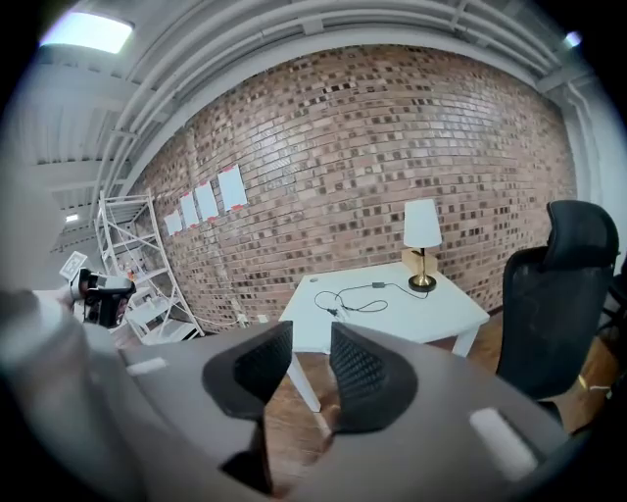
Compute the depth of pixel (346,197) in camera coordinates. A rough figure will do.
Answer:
Approximately 0.85 metres.
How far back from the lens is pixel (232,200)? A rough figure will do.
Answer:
Roughly 1.00 metres from the viewpoint.
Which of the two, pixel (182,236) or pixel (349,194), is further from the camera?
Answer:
Pixel (182,236) sits farther back.
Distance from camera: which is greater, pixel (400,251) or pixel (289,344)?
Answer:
Pixel (400,251), by depth.
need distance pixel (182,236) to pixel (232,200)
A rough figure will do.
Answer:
approx 0.79 metres
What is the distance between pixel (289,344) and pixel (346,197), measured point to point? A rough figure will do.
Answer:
It comes to 0.88 metres.
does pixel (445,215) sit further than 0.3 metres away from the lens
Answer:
Yes.
